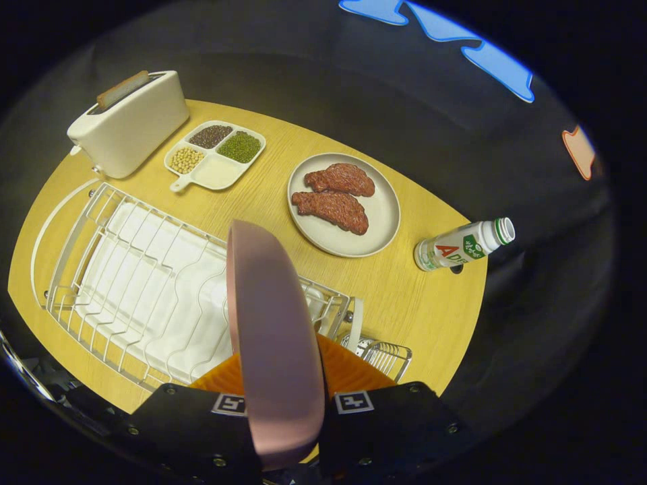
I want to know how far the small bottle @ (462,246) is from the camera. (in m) 0.280 m
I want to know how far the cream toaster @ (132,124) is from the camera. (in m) 0.196 m
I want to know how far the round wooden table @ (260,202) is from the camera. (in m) 0.338 m
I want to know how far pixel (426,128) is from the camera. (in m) 0.348 m
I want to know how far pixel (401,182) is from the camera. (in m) 0.446 m
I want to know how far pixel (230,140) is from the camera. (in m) 0.348 m
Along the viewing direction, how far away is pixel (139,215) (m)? 0.258 m
